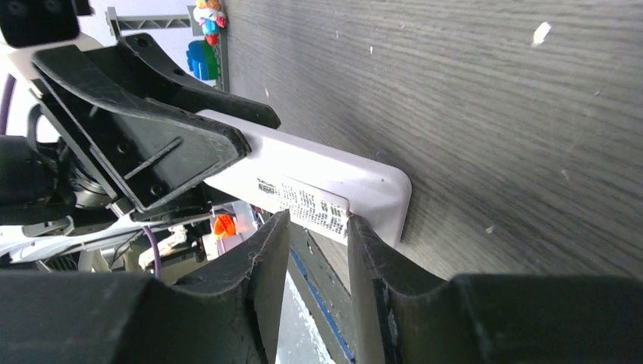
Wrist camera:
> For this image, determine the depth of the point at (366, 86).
16.3 centimeters
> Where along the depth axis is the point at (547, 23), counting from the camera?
8.2 centimeters
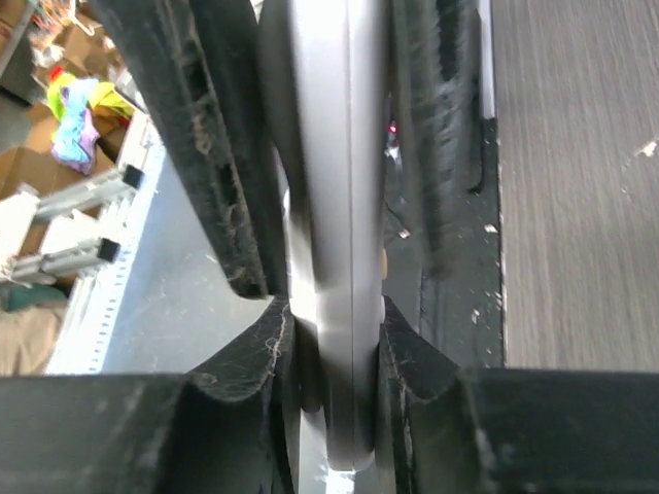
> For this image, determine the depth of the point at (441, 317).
32.6 centimeters
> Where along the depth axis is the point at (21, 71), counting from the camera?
327.8 centimeters
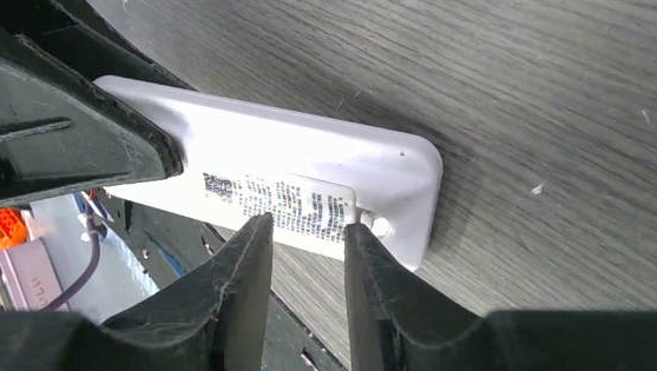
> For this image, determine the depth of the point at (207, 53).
24.9 centimeters
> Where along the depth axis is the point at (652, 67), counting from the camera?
11.2 centimeters
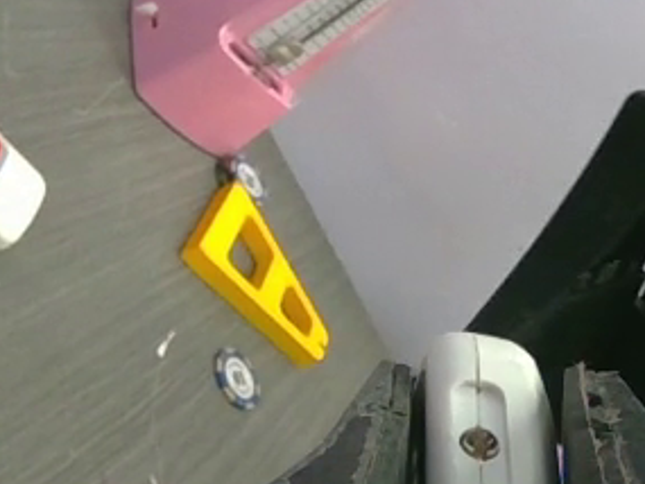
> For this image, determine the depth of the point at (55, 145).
57.8 centimeters
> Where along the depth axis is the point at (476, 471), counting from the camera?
11.6 centimeters
